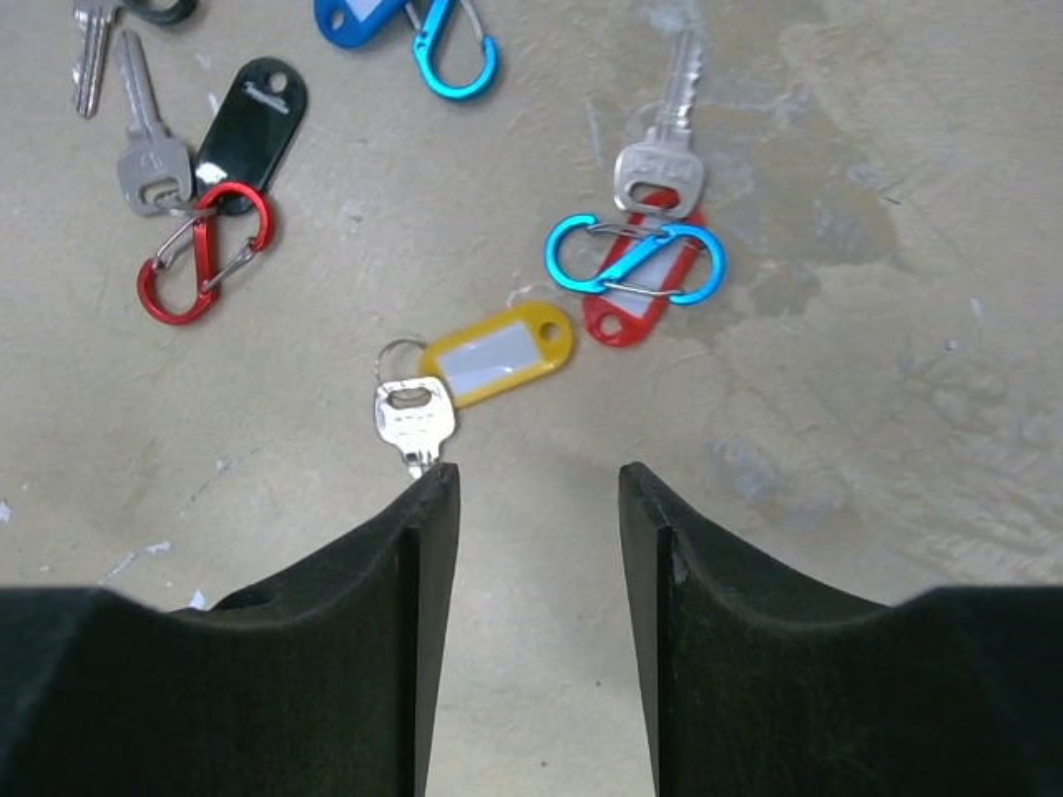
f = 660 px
Prompt: Suppose someone mistakenly exchanged the positions of the blue clip near (651, 239) and the red clip near (205, 241). Would the red clip near (205, 241) end up on the left or right of the blue clip near (651, 239) from this camera's view?
(A) right (B) left
Response: (A)

Prompt: Going from the top of the image toward the bottom, which do you get to later: the black tag near (253, 132) or the yellow-tagged key near (522, 344)?
(A) the yellow-tagged key (B) the black tag
Response: (A)

Prompt: Suppose the image is mirrored top-to-bottom; is the yellow-tagged key near (522, 344) then positioned higher in it than the black tag near (253, 132)?
(A) yes (B) no
Response: (A)

Prompt: Is the claim 'the red clip near (205, 241) is not on the left side of the photo' correct?
(A) no (B) yes
Response: (A)

Prompt: In standard image pixel coordinates, would the check x(the black tag near (253, 132)) < x(the yellow-tagged key near (522, 344)) pass?
(A) no (B) yes
Response: (B)

